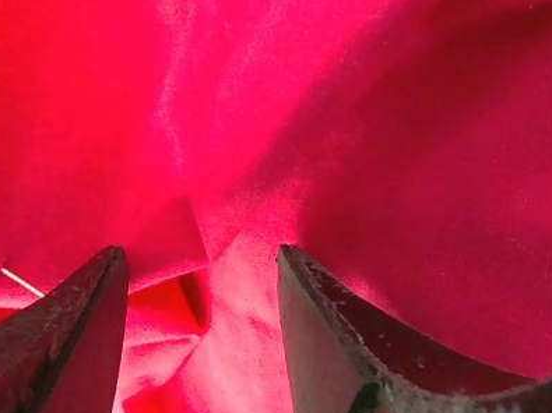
estimated depth of the spot at pixel (547, 229) = 11 cm
depth of the spot at pixel (334, 99) = 12 cm
depth to the spot at pixel (405, 218) = 13 cm
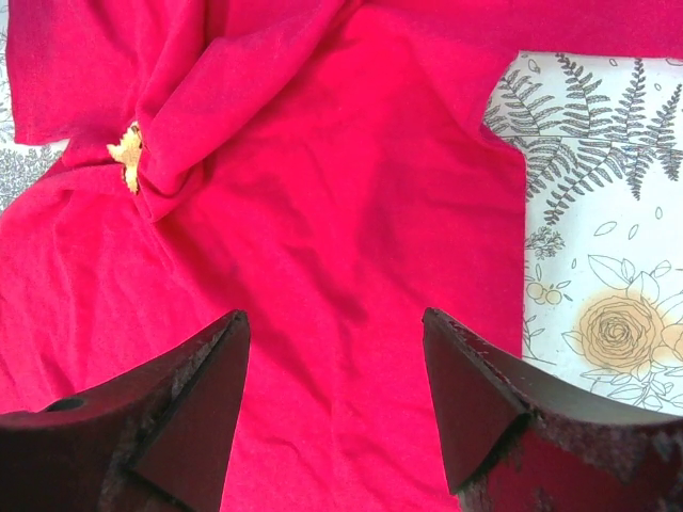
estimated depth of the spot at pixel (211, 165) = 32 cm
depth of the spot at pixel (279, 457) = 31 cm
depth to the spot at pixel (201, 314) = 32 cm
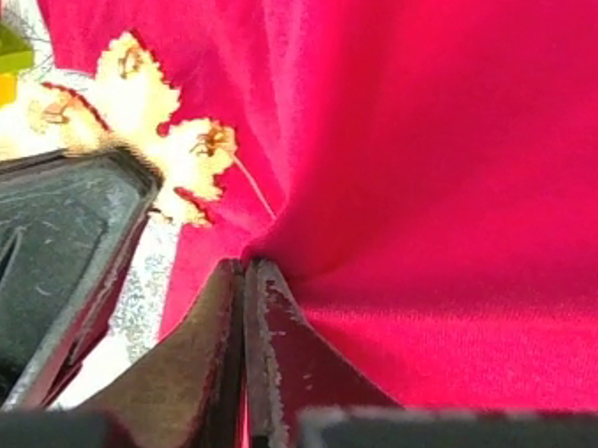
estimated depth of the spot at pixel (339, 295) = 16 cm
depth of the spot at pixel (538, 388) = 16 cm
depth to the spot at pixel (487, 180) = 15 cm
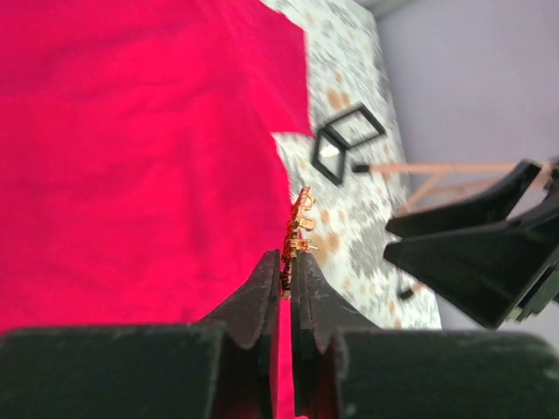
estimated depth of the spot at pixel (122, 60) = 34 cm
depth of the spot at pixel (435, 62) = 76 cm
depth to the spot at pixel (522, 327) = 70 cm
